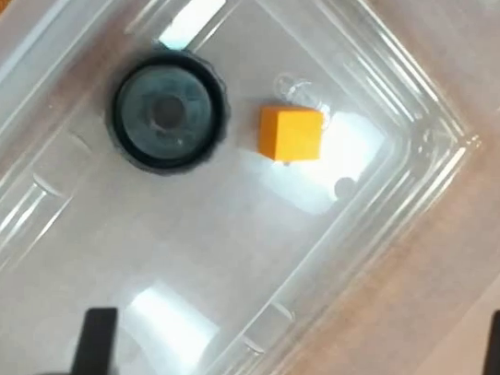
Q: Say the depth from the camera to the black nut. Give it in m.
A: 0.342 meters
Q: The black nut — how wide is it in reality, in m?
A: 0.058 meters
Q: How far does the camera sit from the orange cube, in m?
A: 0.341 meters
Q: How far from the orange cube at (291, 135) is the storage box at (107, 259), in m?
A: 0.118 meters
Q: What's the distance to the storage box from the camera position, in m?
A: 0.368 meters
